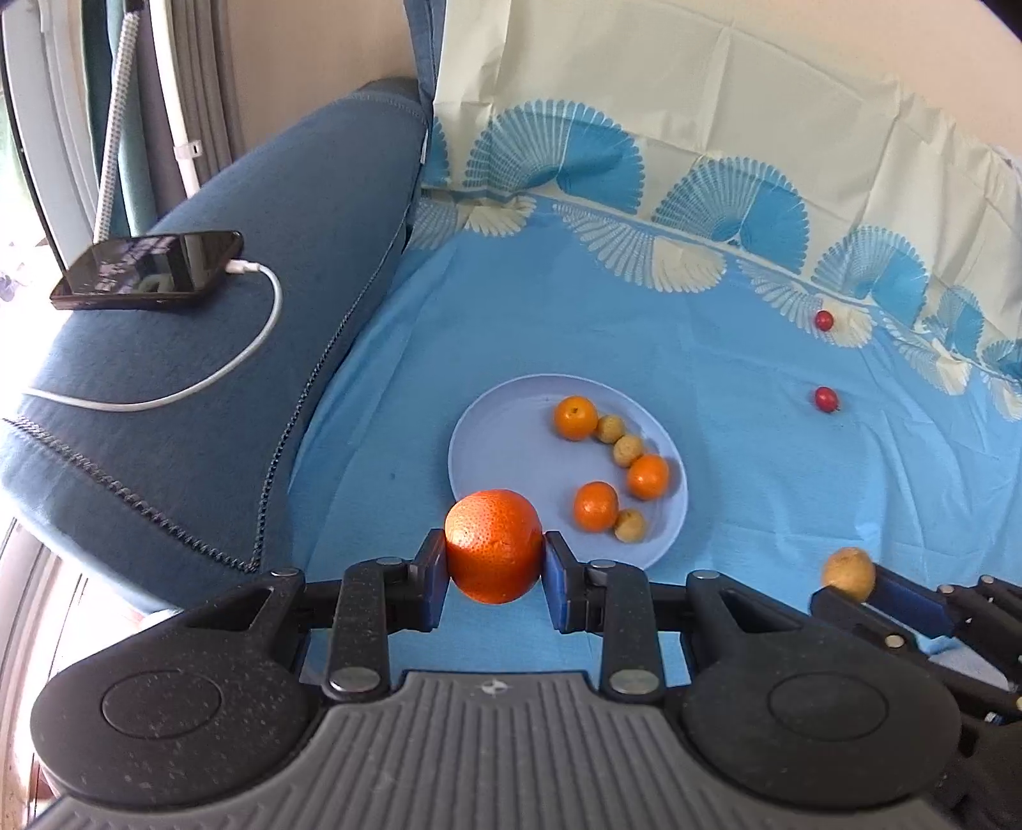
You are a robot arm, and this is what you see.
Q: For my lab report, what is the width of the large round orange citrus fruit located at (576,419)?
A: Roughly 3.8cm
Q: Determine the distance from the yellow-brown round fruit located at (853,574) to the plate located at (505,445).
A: Roughly 28.7cm
